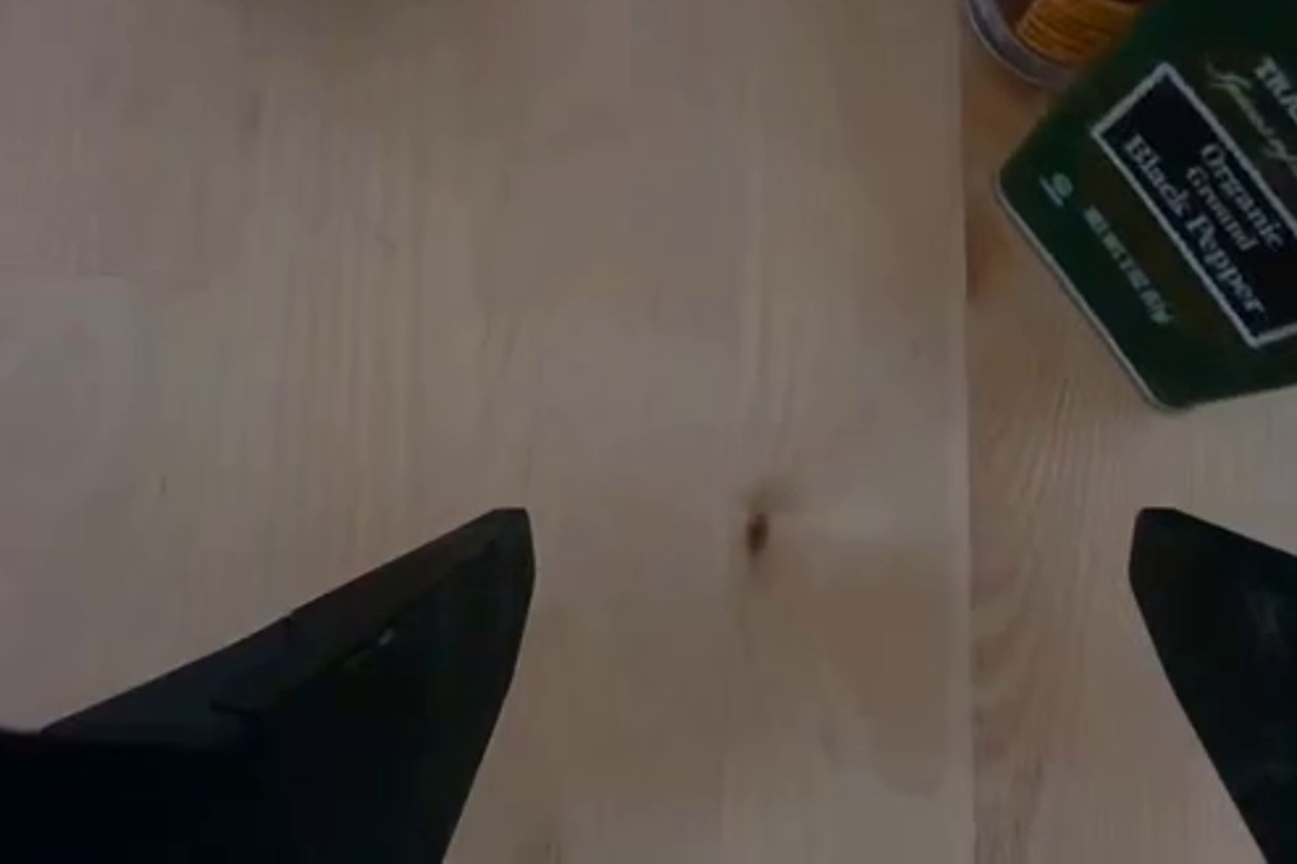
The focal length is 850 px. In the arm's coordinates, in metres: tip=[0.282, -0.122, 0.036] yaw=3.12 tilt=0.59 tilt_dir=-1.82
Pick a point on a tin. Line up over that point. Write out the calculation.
Tin: at (1282, 182)
Spot straight below the gripper: (788, 560)
Offset right in the picture ≈ 0.056 m
Offset up in the picture ≈ 0.047 m
Picture right, in the arm's axes = (cos(yaw), sin(yaw)) = (cos(3.12), sin(3.12)) = (-1.000, 0.022)
Picture up, in the arm's axes = (-sin(yaw), cos(yaw)) = (-0.022, -1.000)
Move = offset right × picture right + offset up × picture up = 0.056 × (-1.000, 0.022) + 0.047 × (-0.022, -1.000) = (-0.057, -0.046) m
Target = tip + move = (0.282, -0.122) + (-0.057, -0.046) = (0.225, -0.168) m
Distance to move = √((-0.057)² + (-0.046)²) = 0.073 m
Already lined up (within 0.02 m)? 0.073 ≥ 0.02, so no
